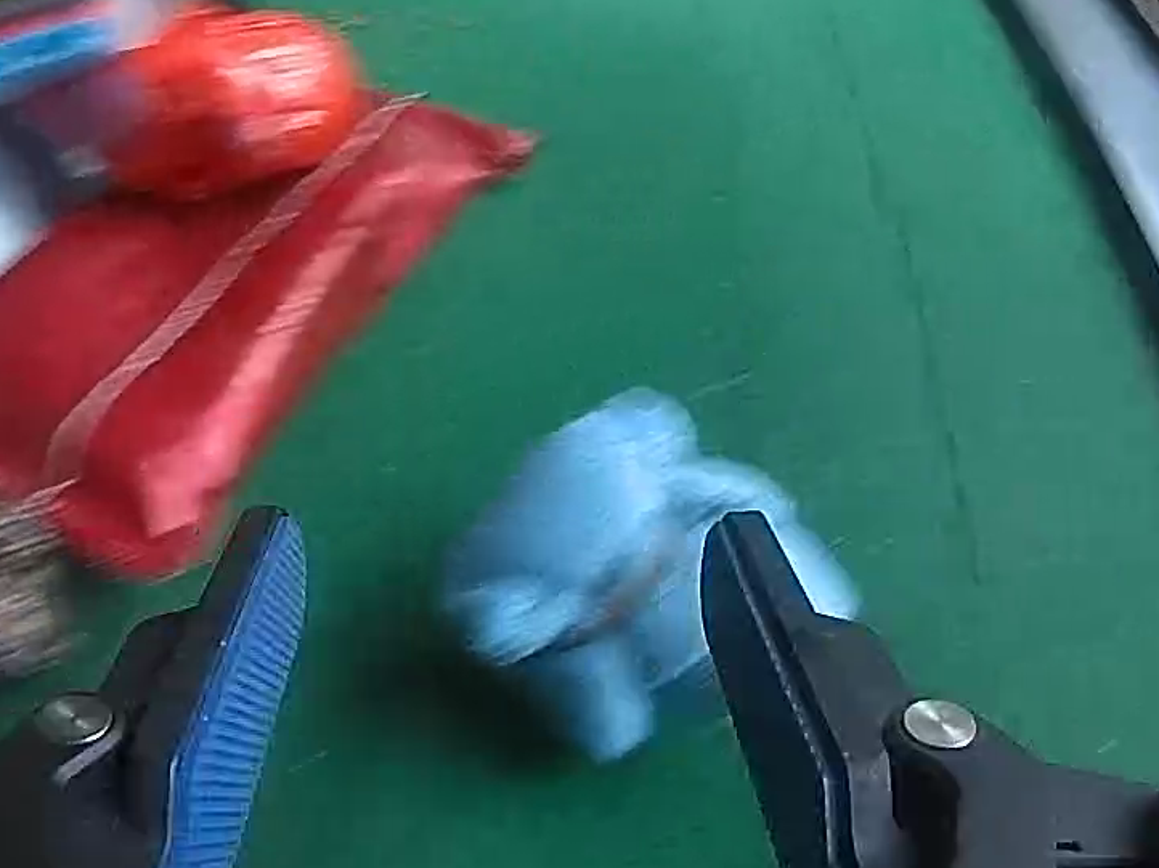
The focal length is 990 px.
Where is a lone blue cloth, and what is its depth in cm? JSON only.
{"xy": [605, 565], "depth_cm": 14.0}
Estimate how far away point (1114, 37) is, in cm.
29.3
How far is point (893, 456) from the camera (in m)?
0.191
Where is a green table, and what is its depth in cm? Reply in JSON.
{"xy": [830, 214], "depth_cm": 23.8}
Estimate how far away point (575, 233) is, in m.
0.235
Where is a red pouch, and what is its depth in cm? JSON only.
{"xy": [219, 310], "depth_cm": 18.6}
